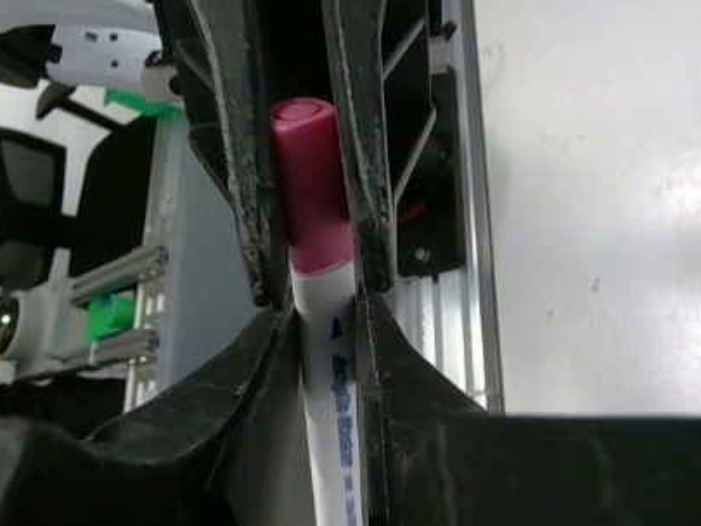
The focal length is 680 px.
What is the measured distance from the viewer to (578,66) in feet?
1.76

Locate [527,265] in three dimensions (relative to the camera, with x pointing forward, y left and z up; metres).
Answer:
(0.533, -0.138, -0.001)

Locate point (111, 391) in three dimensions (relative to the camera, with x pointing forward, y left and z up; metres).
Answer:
(1.126, 0.390, -0.209)

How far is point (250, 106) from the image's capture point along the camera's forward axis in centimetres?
10.9

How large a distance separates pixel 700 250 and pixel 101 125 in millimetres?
1798

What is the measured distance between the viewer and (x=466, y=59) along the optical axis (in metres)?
0.62

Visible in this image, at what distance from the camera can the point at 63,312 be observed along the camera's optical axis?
3.610ft

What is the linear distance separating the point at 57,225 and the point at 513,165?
1.74 meters

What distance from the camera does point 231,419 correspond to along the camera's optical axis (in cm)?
7.9

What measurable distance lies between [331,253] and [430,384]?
1.41 inches

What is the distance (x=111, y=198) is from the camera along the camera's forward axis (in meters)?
1.82

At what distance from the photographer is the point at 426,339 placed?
585 millimetres

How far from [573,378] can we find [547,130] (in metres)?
0.20

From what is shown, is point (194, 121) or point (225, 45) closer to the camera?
point (225, 45)

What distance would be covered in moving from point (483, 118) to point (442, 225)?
10.5 cm

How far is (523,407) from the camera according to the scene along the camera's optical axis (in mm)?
509

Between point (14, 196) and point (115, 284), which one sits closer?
point (115, 284)

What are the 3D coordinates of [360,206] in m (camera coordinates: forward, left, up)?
(0.104, -0.002, 0.009)

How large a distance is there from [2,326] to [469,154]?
2.713 feet

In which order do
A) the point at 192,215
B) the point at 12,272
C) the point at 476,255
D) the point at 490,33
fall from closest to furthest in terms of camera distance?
the point at 476,255, the point at 490,33, the point at 192,215, the point at 12,272

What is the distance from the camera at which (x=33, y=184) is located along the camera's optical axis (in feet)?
6.45

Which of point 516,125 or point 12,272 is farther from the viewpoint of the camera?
point 12,272

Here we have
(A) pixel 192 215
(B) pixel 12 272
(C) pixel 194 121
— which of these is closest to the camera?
(C) pixel 194 121
